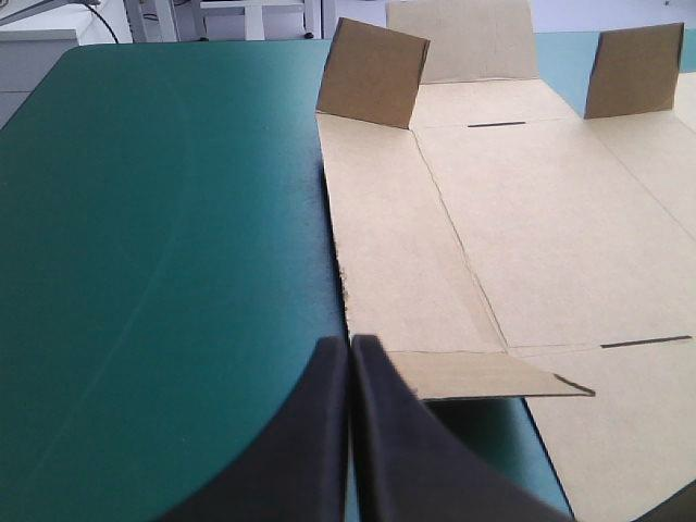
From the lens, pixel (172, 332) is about 33 centimeters away.
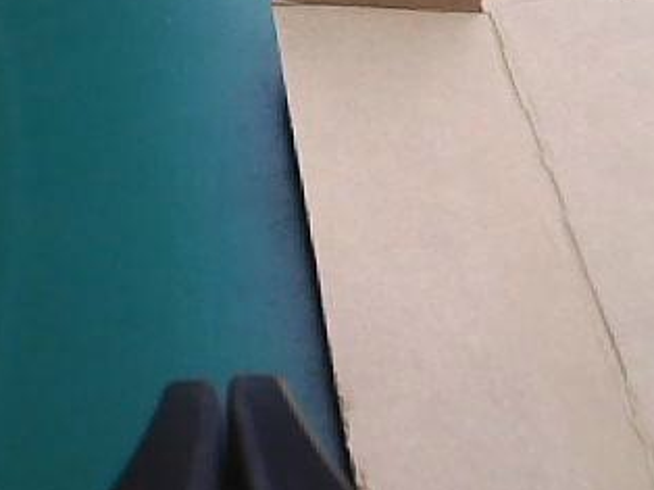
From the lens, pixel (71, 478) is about 34 centimeters away.
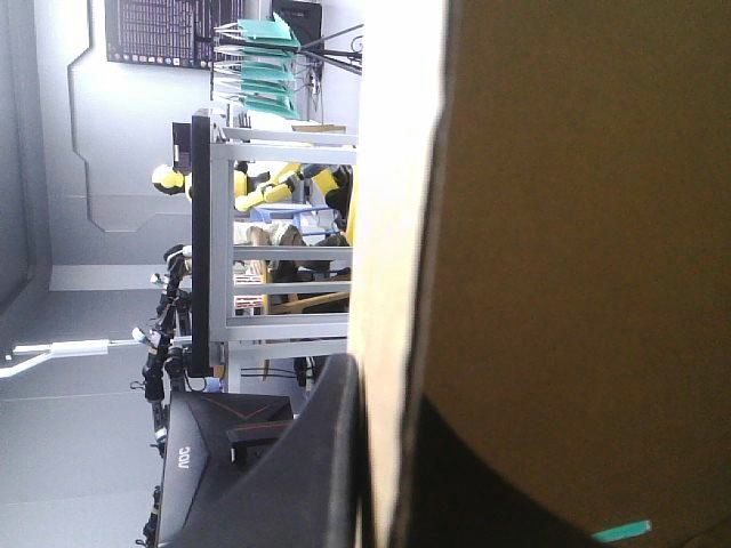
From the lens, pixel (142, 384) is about 223 centimeters away.
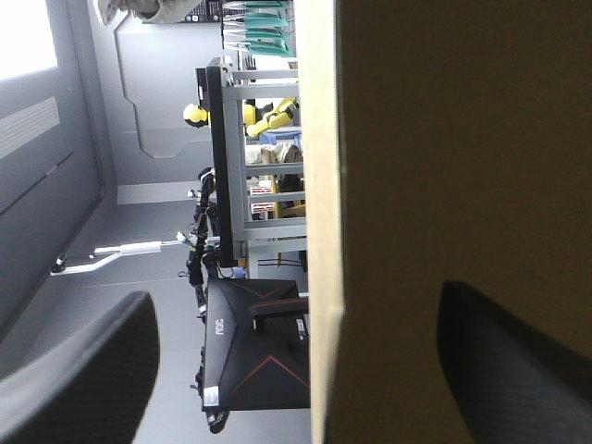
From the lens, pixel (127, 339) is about 10 centimeters away.
